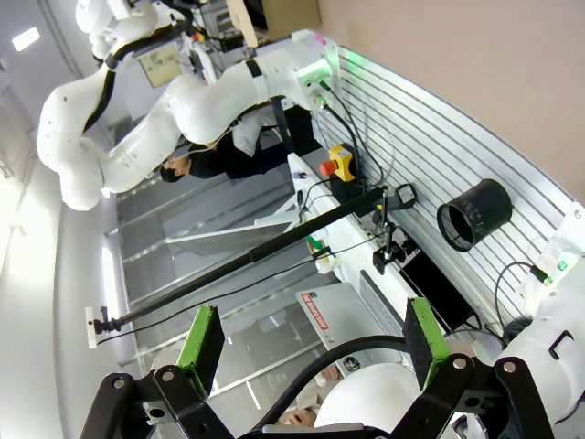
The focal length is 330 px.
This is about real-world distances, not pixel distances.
straight-line distance point column 143, row 190 to point column 85, row 229 ... 1.1 m
viewer distance to point column 569, row 139 ... 0.2 m
depth at point column 90, row 380 ... 1.8 m
